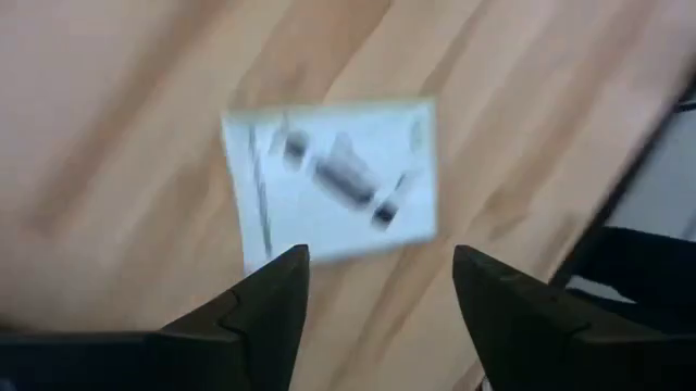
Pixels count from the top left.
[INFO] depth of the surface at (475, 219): 247 millimeters
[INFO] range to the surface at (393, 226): 212 millimeters
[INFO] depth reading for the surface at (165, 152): 179 millimeters
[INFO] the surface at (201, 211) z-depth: 192 millimeters
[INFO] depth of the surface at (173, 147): 180 millimeters
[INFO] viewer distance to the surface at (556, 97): 244 millimeters
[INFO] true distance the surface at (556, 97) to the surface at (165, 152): 251 millimeters
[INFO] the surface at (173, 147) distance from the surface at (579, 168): 277 millimeters
